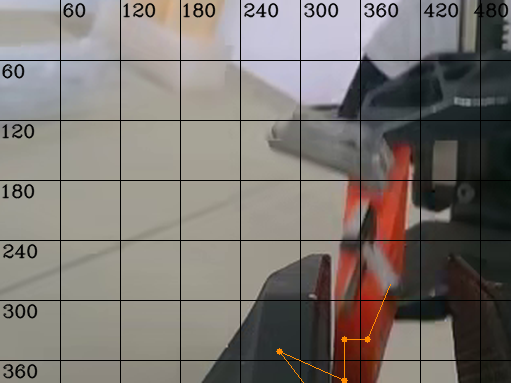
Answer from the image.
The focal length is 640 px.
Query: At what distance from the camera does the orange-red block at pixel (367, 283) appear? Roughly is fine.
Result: About 0.10 m from the camera.
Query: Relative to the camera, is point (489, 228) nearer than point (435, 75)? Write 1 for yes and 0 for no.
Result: 0
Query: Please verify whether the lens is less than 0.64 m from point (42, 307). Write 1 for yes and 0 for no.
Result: 1
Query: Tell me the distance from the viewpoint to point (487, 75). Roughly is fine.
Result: About 0.15 m from the camera.
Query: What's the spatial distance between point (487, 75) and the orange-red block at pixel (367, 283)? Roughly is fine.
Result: It's about 0.08 m.
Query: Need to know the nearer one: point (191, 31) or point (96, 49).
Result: Point (96, 49) is closer.
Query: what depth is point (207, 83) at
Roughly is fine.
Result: It's roughly 0.76 m from the lens.
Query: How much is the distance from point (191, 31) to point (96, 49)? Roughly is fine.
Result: I get 0.14 m.
